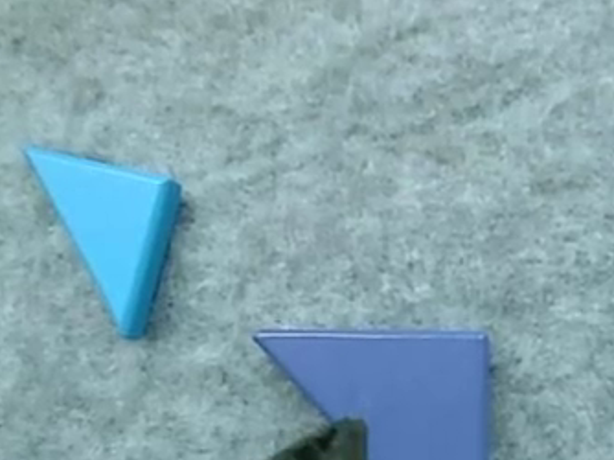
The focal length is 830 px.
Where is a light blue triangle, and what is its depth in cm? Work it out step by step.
Location: (113, 225)
Opposite edges: (77, 246), (181, 191)
Apparent span = √((181 - 77)² + (246 - 191)²) = 118 px
Physical span ≈ 2.4 cm
Depth = focal length · physical span / apparent span = 830 · 2.4 / 118 = 16.9 cm
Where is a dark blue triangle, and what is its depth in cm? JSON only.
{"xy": [410, 405], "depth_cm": 16.0}
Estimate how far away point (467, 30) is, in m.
0.179
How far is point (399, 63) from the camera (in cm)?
18.0
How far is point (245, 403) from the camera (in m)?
0.173
